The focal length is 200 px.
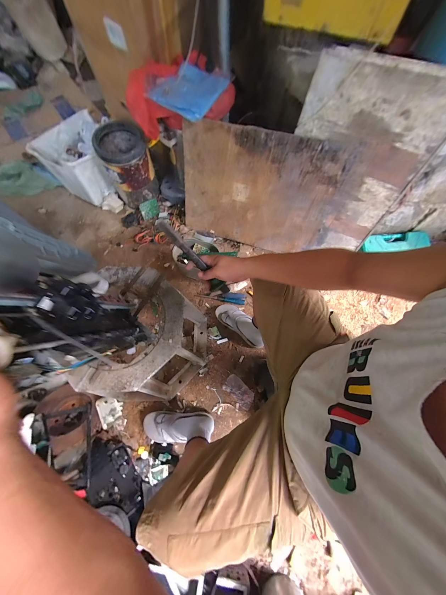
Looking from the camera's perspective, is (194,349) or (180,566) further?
(194,349)

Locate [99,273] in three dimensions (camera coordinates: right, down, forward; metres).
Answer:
(-0.423, -0.082, 0.682)

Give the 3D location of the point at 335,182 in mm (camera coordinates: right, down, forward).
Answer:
(456, -468, 808)

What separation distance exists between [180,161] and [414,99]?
0.985 metres

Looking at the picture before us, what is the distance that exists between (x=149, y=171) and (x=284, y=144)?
724 millimetres

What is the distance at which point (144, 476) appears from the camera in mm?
759

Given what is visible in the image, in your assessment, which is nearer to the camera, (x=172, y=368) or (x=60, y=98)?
(x=172, y=368)

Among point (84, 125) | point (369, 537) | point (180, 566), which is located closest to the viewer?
point (369, 537)

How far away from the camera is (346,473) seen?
0.679ft

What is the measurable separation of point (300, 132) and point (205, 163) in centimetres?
42.3

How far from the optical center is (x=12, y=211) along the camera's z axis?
864 mm

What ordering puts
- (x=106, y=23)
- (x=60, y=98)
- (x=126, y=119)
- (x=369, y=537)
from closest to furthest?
(x=369, y=537) < (x=106, y=23) < (x=126, y=119) < (x=60, y=98)

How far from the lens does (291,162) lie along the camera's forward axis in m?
0.813

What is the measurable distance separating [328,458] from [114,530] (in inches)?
9.19

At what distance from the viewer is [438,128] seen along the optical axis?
0.607 meters

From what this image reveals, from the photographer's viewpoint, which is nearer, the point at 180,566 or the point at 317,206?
the point at 180,566

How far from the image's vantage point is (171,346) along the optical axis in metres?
0.600

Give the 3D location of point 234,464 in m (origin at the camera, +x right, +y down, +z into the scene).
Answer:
(0.024, 0.331, 0.395)

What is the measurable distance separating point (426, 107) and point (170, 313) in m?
0.991

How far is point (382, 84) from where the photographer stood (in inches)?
24.44

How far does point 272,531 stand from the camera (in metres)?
0.343

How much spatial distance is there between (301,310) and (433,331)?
0.285 metres

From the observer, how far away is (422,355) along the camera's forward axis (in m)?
0.194
